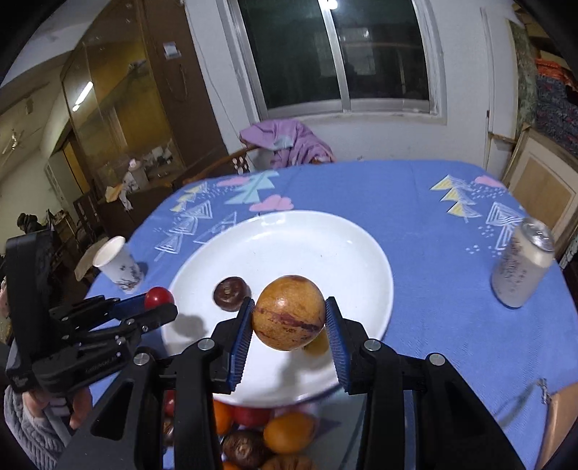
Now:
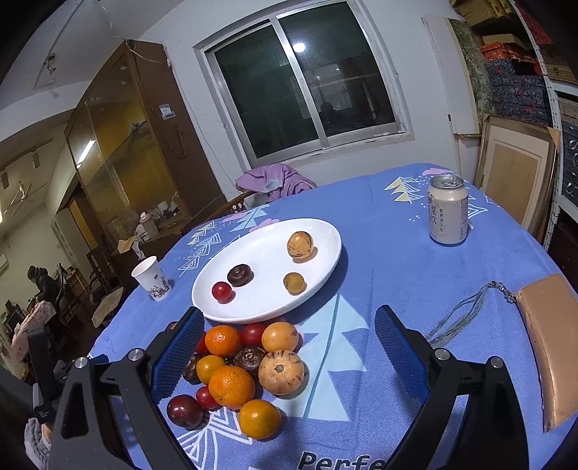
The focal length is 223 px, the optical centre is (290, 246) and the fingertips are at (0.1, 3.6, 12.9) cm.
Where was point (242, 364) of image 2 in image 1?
[236, 458]
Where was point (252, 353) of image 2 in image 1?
[248, 445]
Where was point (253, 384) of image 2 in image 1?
out of view
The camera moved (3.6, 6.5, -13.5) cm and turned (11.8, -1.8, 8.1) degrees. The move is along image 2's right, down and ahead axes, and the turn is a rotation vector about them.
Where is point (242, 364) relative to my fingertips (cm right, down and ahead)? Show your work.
Match in image 1: (236, 458)
Lens distortion: too large to triangulate
Estimated depth ≈ 21.0 cm
Right of the camera ≈ -5.1 cm
Down from the camera ≈ 12.5 cm
From the fingertips = (right, down, depth) - fingertips = (-5.1, 12.5, 21.0) - (0.1, 3.6, 12.9) = (-5.2, 8.9, 8.1) cm
Would closing now pinch that exact spot? no
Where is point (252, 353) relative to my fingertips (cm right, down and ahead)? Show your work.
Match in image 1: (248, 445)
Lens distortion: too large to triangulate
Estimated depth ≈ 22.1 cm
Right of the camera ≈ -4.1 cm
Down from the camera ≈ 11.6 cm
From the fingertips = (right, down, depth) - fingertips = (-4.1, 11.6, 22.1) - (0.1, 3.6, 12.9) = (-4.2, 8.0, 9.2) cm
Would closing now pinch that exact spot? no
